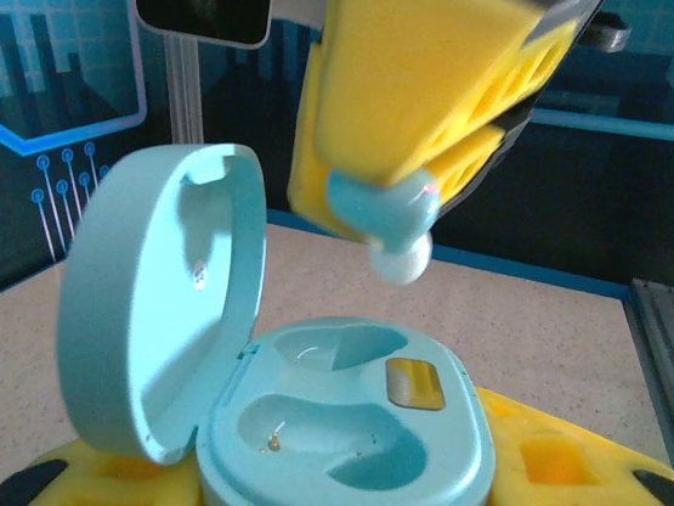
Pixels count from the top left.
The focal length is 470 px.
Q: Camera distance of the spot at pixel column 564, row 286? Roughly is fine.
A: 66 centimeters
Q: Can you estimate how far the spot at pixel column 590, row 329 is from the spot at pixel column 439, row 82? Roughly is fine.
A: 56 centimeters
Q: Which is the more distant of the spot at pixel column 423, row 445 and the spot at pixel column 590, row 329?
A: the spot at pixel column 590, row 329
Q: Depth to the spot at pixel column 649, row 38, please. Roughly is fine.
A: 54 centimeters
